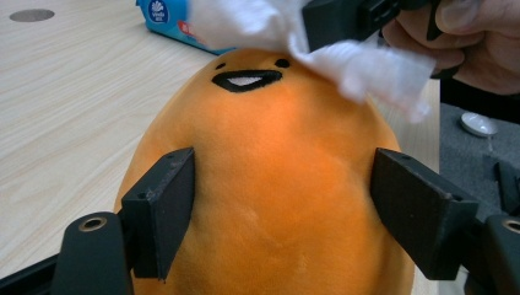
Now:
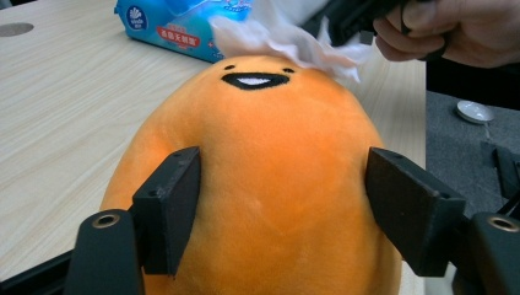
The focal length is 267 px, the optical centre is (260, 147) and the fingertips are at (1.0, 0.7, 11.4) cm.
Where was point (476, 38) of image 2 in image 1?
[497, 58]
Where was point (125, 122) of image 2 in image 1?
[146, 112]
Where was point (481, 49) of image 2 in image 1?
[499, 71]
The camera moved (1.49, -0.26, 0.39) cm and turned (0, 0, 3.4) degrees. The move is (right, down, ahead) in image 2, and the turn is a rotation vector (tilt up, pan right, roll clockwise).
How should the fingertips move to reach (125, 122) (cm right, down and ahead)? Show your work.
In image 1: (146, 112)
Lens distortion: small
Without the rotation = (146, 112) rotated by (0, 0, -3.4) degrees = (144, 119)
Shift in x = 144 - 125 = 19 px
Pixels from centre = 144 - 260 = -116 px
Depth = (focal length * move right - pixels from centre * move ahead) / shift = (267 * 1.49 - (-116) * 0.39) / 19 = (397.83 - (-45.24)) / 19 = 443.07 / 19 = 23.3 cm
Right of the camera = (x - centre x) * depth / focal length = (125 - 260) * 23.3 / 267 = -11.8 cm
Down from the camera = (y - centre y) * depth / focal length = (122 - 147) * 23.3 / 267 = -2.2 cm
Offset = (right, down, depth) - fingertips = (-11.8, -2.2, 23.3) - (1.0, 0.7, 11.4) = (-12.8, -2.9, 11.9) cm
Between the fingers? no
